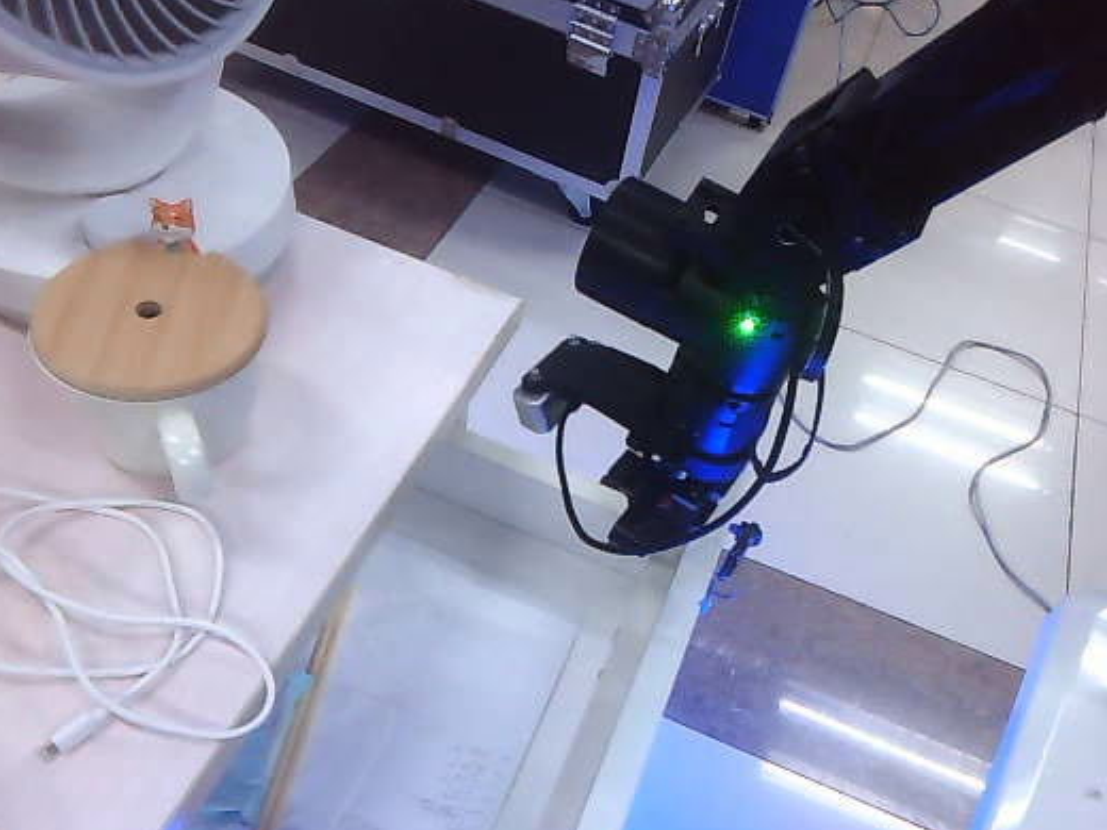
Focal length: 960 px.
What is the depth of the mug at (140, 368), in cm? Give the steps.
Actual span ≈ 10.8 cm
Opposite edges: (100, 447), (199, 254)
Apparent span = √((199 − 100)² + (447 − 254)²) = 217 px
Distance = focal length × actual span ÷ apparent span = 960 × 10.8 ÷ 217 = 47.8 cm
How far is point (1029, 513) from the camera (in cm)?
162.3
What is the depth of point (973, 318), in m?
1.928
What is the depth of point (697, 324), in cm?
45.0
